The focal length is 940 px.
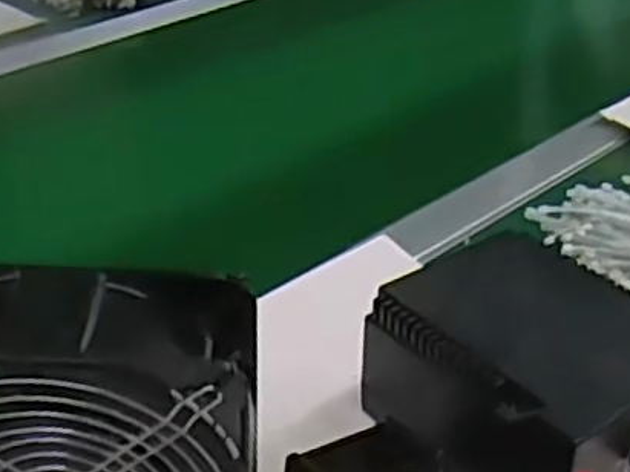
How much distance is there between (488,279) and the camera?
484 mm

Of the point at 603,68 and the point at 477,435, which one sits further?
the point at 603,68

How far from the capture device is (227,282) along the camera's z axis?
0.37 metres

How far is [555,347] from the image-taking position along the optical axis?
0.43 meters

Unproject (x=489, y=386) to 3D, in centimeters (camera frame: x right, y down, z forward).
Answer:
(8.0, 6.9, 42.8)

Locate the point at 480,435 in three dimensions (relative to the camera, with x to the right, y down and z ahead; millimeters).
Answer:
(77, 93, 436)

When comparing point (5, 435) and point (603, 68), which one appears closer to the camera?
point (5, 435)

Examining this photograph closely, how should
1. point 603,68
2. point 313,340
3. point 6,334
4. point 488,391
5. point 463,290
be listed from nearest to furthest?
point 6,334, point 488,391, point 463,290, point 313,340, point 603,68

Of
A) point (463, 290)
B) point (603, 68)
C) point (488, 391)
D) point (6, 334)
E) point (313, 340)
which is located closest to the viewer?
point (6, 334)

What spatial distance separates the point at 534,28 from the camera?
142.9 cm

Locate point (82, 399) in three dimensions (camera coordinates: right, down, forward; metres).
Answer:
(-0.085, 0.059, 0.339)

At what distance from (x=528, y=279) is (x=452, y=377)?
77 mm

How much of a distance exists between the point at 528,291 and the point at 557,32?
107.4 cm

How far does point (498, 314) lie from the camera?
457 mm

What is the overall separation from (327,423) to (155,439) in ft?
0.56

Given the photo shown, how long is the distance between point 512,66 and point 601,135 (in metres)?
0.71

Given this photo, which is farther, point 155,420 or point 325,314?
point 325,314

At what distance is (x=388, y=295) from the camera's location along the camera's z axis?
47.3 cm

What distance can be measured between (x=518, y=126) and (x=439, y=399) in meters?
1.10

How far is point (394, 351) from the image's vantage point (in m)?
0.47

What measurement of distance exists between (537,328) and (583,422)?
7.2cm

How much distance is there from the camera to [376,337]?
1.578 ft

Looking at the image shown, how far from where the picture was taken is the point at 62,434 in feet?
1.16
